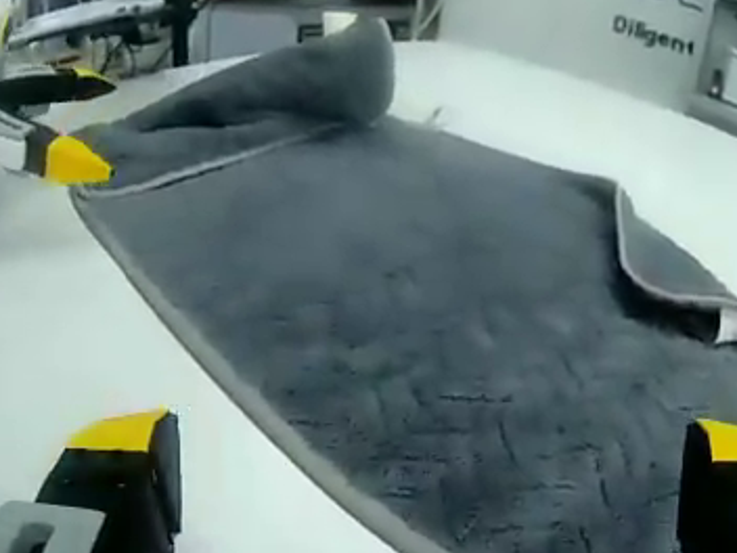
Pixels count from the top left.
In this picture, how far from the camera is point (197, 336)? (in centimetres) 20.2 cm
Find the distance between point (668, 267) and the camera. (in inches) 9.5 in
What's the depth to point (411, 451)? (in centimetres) 16.0 cm
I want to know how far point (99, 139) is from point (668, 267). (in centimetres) 47.9 cm
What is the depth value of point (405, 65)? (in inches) 30.5 in
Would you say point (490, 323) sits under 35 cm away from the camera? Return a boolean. true
